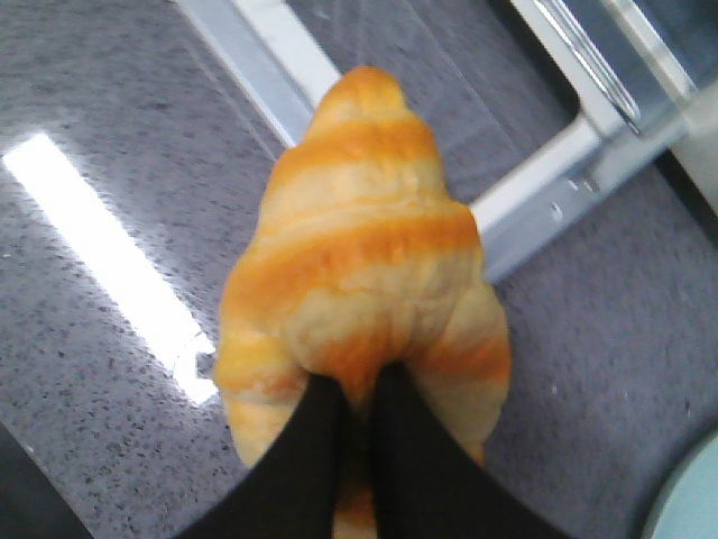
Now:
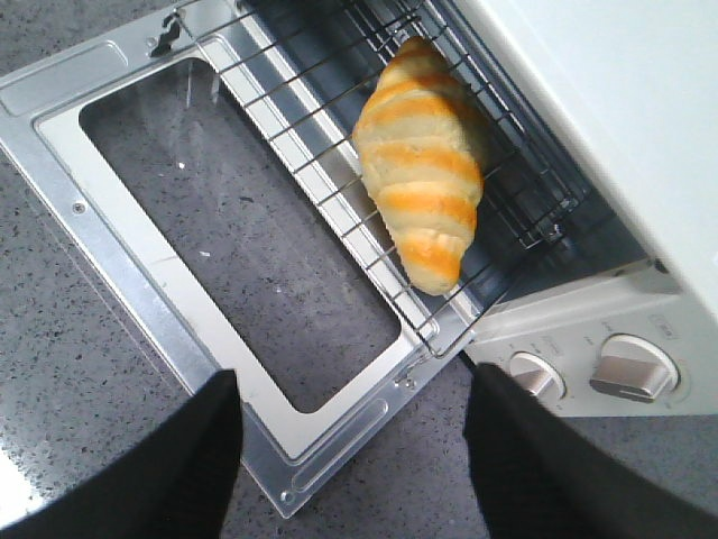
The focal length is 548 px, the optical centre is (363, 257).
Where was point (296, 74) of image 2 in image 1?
out of view
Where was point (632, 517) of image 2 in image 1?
on the gripper
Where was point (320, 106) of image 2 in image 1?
out of view
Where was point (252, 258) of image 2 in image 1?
[391, 34]
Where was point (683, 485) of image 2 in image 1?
out of view
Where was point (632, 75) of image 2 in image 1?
out of view
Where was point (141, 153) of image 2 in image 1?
out of view
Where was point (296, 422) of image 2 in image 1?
hidden
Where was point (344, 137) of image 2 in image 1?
out of view
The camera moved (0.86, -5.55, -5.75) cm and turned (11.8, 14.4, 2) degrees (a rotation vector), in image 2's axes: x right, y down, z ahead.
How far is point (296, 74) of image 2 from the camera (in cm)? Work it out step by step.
Match in image 1: out of view, so can't triangulate
Depth by eye: about 36.2 cm
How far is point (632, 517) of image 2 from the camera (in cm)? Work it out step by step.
Match in image 1: it moves with the camera, so can't triangulate
Depth by eye: about 6.4 cm
